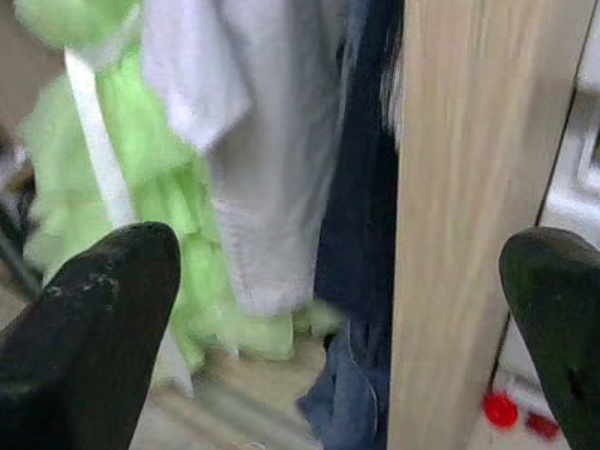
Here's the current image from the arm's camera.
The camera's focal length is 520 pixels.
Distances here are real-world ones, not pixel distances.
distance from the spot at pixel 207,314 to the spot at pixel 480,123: 55.4 centimetres.
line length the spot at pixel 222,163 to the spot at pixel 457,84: 32.3 centimetres.
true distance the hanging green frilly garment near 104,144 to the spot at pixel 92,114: 3.2 centimetres.
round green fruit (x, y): No round green fruit visible.
